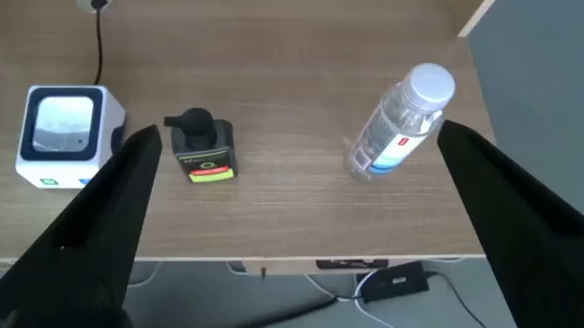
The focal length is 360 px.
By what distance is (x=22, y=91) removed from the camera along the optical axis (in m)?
0.461

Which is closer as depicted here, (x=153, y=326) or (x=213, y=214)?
(x=213, y=214)

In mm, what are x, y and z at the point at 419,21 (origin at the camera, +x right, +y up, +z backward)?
(210, 236, -587)

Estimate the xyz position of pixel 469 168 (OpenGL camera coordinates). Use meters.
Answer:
(0.053, -0.001, -0.108)

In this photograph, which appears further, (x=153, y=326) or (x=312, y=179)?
(x=153, y=326)

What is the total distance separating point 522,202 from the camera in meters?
0.089

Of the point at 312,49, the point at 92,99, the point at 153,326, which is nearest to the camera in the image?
the point at 92,99

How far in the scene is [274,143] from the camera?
49.4 cm

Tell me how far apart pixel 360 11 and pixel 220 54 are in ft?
0.803

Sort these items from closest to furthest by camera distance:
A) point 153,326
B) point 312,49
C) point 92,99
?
1. point 92,99
2. point 312,49
3. point 153,326

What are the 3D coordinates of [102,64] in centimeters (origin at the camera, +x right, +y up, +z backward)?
(-27.5, 14.5, -49.1)

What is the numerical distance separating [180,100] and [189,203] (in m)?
0.150

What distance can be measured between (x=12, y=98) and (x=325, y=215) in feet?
1.495

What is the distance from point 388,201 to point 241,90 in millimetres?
258

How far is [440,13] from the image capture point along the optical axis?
0.597 meters

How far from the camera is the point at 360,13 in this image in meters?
0.582

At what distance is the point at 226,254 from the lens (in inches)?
16.99

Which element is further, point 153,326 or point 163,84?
point 153,326

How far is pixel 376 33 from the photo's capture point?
573mm

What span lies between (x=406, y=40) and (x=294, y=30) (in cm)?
18.1

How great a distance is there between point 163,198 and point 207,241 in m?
0.081

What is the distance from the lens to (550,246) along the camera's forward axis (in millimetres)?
79

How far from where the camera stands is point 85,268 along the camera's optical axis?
7.0cm
